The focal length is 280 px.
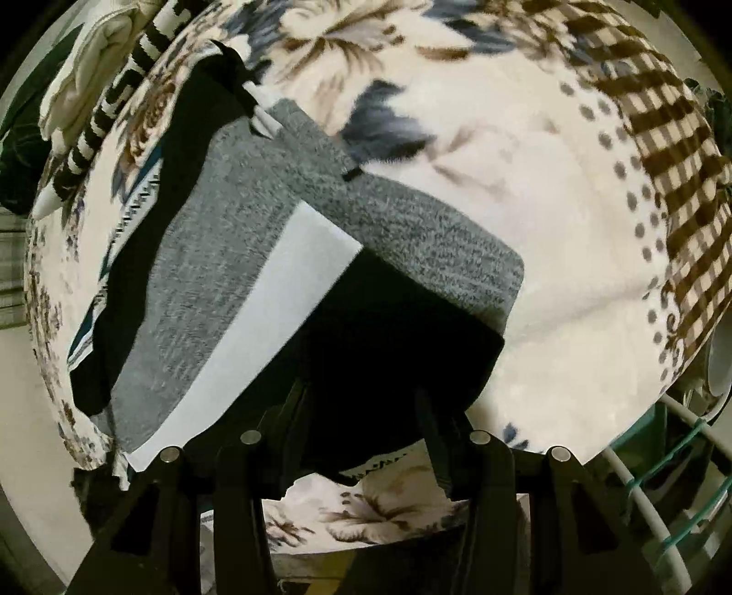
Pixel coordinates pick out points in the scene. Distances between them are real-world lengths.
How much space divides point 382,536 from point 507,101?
36.8 cm

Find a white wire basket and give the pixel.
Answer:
(663, 503)

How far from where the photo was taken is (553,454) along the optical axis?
63mm

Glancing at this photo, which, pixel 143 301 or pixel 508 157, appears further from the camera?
pixel 143 301

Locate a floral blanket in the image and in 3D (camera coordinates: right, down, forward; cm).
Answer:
[526, 193], at (8.6, -6.3, 12.2)

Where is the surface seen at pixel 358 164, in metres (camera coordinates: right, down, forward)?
(-0.003, -0.084, 0.144)

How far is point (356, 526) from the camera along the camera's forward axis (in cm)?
22.7

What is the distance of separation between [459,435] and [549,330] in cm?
10.1

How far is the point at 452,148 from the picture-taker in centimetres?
12.9

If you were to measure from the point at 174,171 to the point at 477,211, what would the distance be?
196 mm

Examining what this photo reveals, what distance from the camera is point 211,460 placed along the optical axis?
0.068m

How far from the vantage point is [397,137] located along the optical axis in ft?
0.445

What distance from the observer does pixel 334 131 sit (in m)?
0.145

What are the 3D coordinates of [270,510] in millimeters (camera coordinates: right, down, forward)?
(-107, 226, 256)

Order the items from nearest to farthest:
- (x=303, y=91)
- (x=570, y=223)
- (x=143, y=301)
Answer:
(x=570, y=223), (x=303, y=91), (x=143, y=301)

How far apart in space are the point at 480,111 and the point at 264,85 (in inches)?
6.04

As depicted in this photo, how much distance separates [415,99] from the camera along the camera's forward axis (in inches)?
5.06

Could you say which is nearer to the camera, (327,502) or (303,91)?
(303,91)

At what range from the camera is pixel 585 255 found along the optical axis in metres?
0.118
